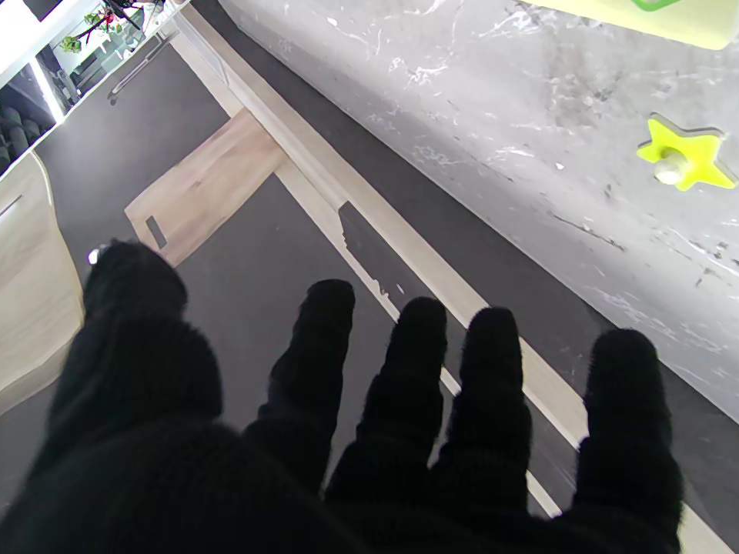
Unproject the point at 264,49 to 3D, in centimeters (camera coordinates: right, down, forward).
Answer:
(-16.5, -35.5, 63.7)

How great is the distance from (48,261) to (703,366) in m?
0.920

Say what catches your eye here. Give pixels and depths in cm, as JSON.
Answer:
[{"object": "loose yellow star", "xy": [683, 158], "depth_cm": 19.3}]

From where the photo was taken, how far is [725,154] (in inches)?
6.90

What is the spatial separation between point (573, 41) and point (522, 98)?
2.21 inches

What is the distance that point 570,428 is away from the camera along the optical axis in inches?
15.83

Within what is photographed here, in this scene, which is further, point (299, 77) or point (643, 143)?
point (299, 77)

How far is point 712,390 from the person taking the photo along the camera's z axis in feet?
1.082

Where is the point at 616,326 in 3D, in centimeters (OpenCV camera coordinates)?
(21.2, 4.3, 38.2)

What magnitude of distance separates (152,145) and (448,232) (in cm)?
62.4

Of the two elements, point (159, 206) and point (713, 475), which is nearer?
point (713, 475)

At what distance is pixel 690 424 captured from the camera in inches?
14.16

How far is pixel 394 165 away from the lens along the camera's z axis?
535 mm

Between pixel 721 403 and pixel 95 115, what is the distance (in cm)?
112.0

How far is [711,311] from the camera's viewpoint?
0.260m

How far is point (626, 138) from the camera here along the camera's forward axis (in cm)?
20.9

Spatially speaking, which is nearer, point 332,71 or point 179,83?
point 332,71

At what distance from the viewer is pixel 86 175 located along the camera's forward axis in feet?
2.623
